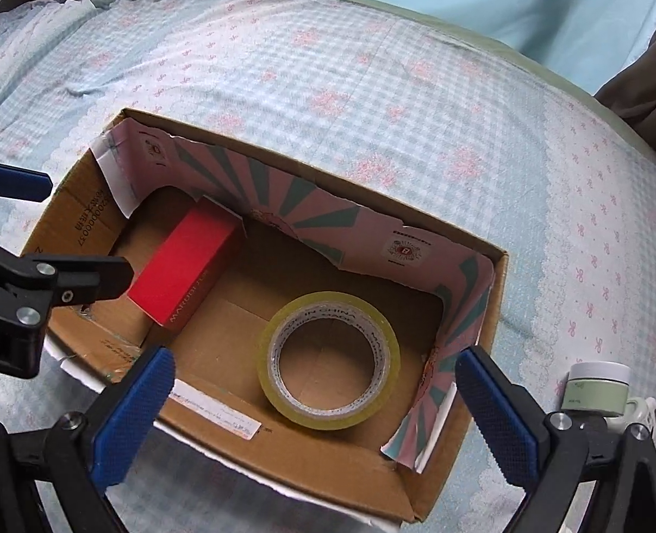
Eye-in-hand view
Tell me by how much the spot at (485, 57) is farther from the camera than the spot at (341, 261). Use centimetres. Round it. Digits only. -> 14
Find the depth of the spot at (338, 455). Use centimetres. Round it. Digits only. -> 19
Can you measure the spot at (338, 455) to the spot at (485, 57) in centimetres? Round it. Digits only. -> 55
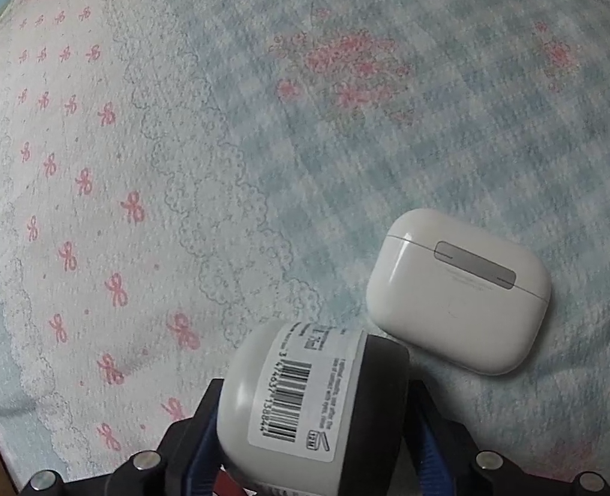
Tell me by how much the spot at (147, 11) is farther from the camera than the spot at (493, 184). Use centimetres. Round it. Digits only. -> 6
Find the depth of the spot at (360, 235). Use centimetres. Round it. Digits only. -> 13
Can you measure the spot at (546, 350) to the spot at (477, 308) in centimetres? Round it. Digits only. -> 4
